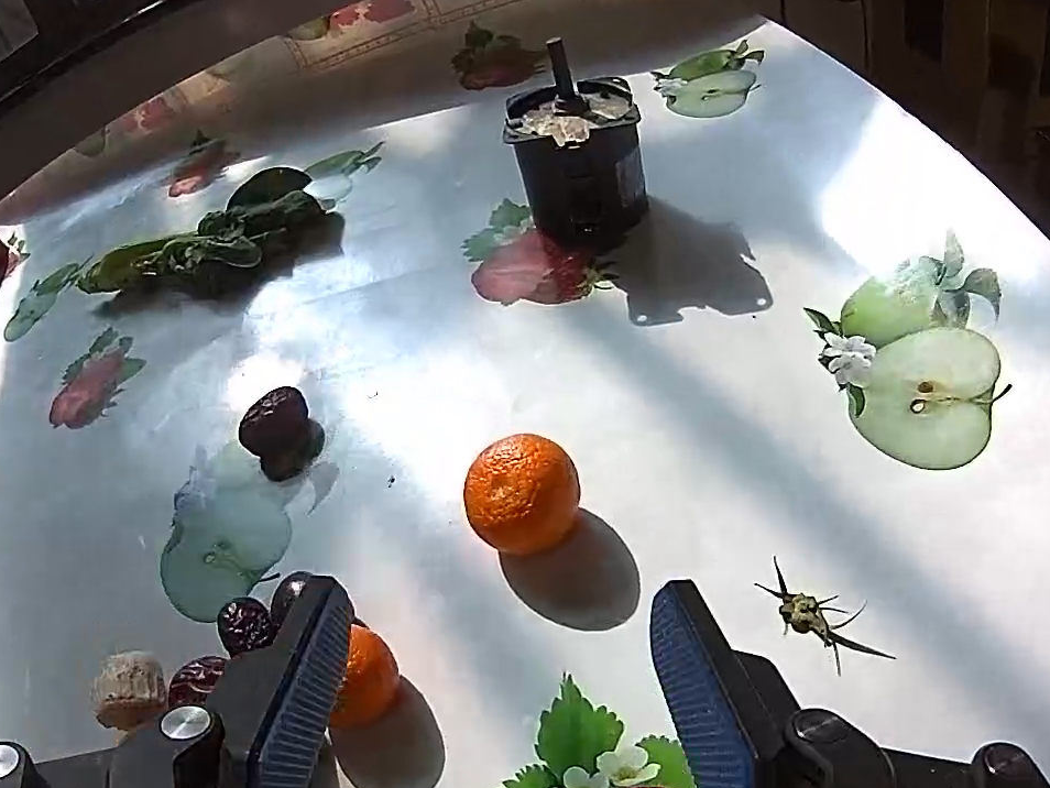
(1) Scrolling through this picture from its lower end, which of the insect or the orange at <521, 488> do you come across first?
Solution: the insect
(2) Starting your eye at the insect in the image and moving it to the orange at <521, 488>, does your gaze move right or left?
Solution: left
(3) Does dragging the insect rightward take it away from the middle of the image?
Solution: yes
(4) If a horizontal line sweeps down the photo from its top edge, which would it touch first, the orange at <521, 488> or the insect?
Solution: the orange
